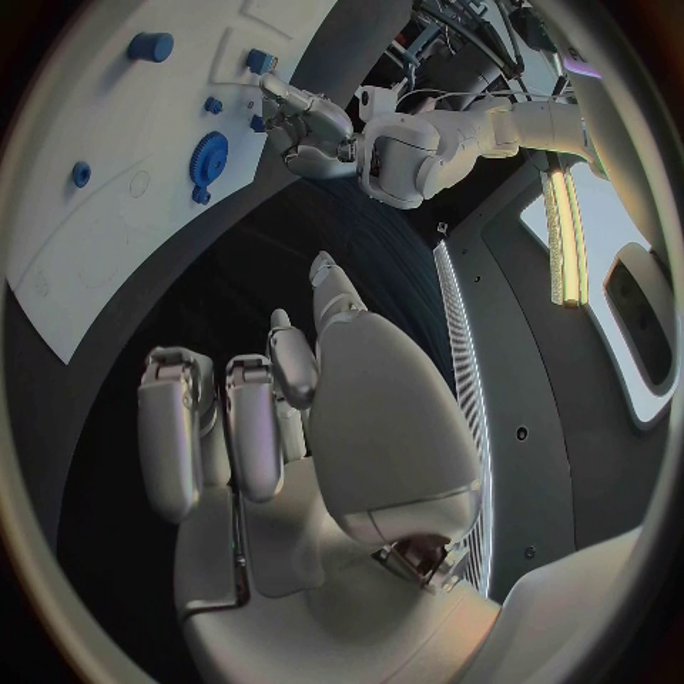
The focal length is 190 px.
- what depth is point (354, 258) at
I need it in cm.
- Approx. 118.0 centimeters.
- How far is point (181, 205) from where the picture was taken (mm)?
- Approx. 178 millimeters.
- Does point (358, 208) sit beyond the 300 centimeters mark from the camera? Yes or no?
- No.
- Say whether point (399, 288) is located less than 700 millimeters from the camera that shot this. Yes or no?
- No.
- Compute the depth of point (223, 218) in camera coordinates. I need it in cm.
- Approx. 31.2 centimeters.
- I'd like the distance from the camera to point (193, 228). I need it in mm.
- Approx. 237 millimeters.
